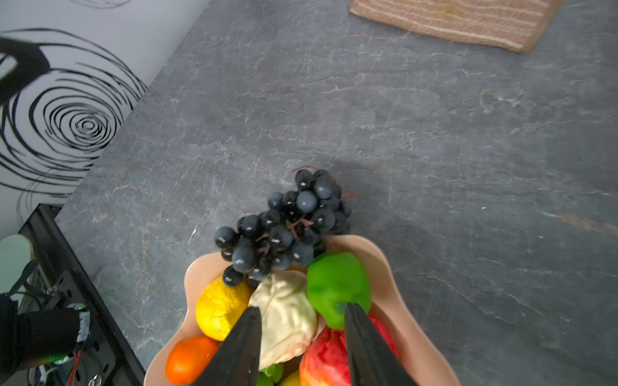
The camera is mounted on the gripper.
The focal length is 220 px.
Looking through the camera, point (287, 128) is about 32.2 centimeters away.
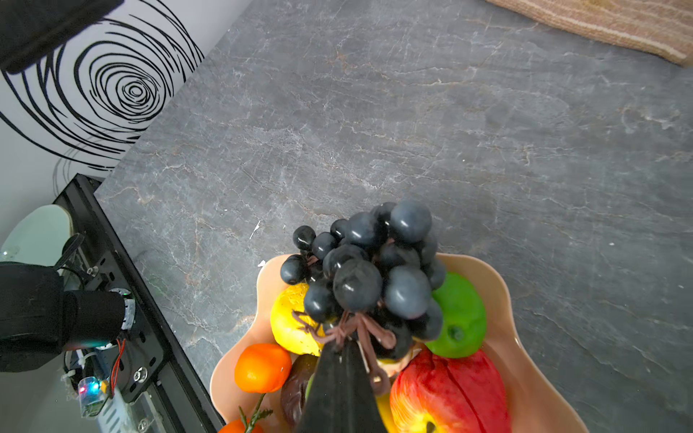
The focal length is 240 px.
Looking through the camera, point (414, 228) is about 10.4 centimeters away.
